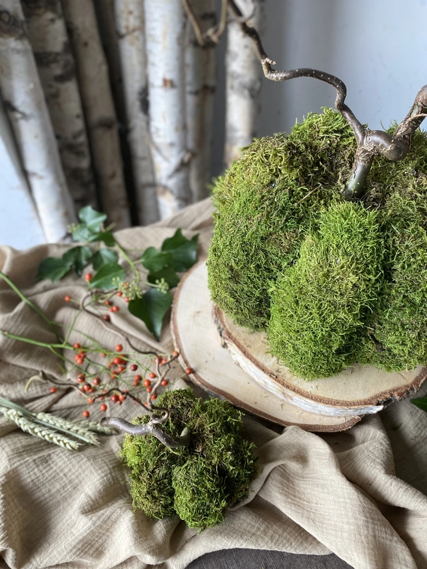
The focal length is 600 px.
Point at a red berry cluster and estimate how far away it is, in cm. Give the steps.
Position in the image: (116, 370)
Opposite edges: (65, 300), (154, 399)
Apparent size = sqrt((154 - 65)**2 + (399 - 300)**2) = 133 px
Real size ~ 14.7 cm
Depth = focal length * real size / apparent size = 600 * 14.7 / 133 = 66.3 cm
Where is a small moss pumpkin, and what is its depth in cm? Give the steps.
Position in the image: (193, 464)
Opposite edges: (151, 517), (230, 405)
Apparent size = sqrt((230 - 151)**2 + (517 - 405)**2) = 137 px
Real size ~ 12.4 cm
Depth = focal length * real size / apparent size = 600 * 12.4 / 137 = 54.3 cm
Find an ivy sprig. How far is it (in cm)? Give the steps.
Position in the image: (114, 274)
Opposite edges: (44, 258), (176, 283)
Apparent size = sqrt((176 - 44)**2 + (283 - 258)**2) = 134 px
Real size ~ 16.5 cm
Depth = focal length * real size / apparent size = 600 * 16.5 / 134 = 73.9 cm
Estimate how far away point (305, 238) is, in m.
0.526
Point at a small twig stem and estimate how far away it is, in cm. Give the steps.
Position in the image: (148, 431)
Opposite edges: (102, 419), (189, 442)
Apparent size = sqrt((189 - 102)**2 + (442 - 419)**2) = 90 px
Real size ~ 7.7 cm
Depth = focal length * real size / apparent size = 600 * 7.7 / 90 = 51.3 cm
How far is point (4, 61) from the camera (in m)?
0.746
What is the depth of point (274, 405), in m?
0.623
